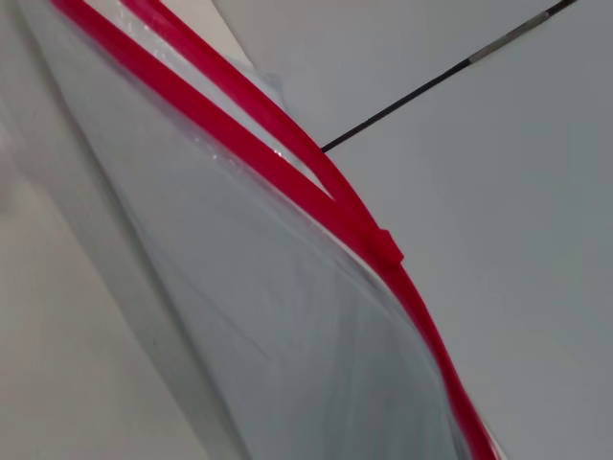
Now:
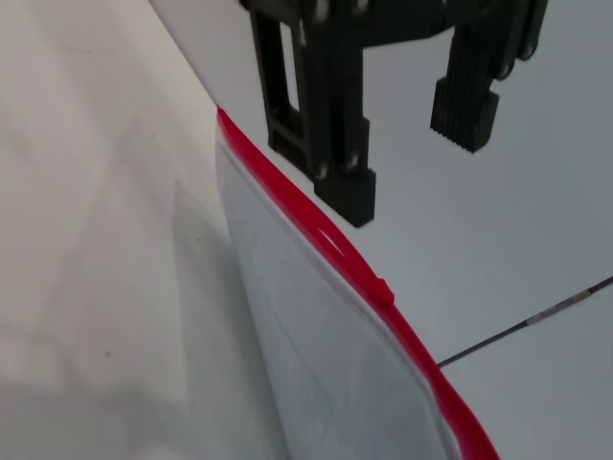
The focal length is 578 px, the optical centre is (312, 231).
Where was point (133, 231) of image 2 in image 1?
out of view
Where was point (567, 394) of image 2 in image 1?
[506, 147]
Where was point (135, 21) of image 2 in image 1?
out of view
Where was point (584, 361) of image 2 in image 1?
[531, 105]
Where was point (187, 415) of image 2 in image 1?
[26, 149]
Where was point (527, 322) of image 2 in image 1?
[468, 60]
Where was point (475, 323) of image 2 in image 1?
[408, 69]
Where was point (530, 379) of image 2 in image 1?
[466, 134]
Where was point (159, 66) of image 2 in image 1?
out of view
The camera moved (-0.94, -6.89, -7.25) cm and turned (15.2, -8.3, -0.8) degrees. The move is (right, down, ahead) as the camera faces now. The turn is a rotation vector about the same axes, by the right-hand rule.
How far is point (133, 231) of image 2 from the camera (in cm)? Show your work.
In image 1: out of view, so can't triangulate
Depth by eye ≈ 35.6 cm
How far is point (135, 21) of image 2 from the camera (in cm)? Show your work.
In image 1: out of view, so can't triangulate
Depth by eye ≈ 47.9 cm
